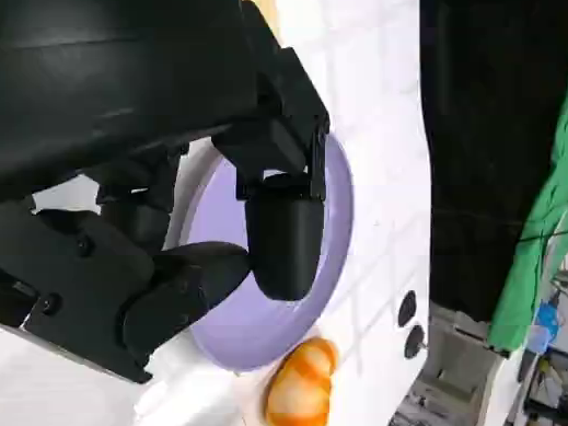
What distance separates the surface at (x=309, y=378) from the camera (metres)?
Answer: 0.397
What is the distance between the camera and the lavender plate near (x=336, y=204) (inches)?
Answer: 15.5
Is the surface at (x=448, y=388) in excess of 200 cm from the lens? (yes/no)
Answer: No.
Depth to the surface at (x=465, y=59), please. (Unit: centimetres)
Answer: 80.0
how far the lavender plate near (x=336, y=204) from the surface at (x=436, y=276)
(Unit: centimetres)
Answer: 71.4
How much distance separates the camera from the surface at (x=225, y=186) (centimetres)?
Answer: 29.8
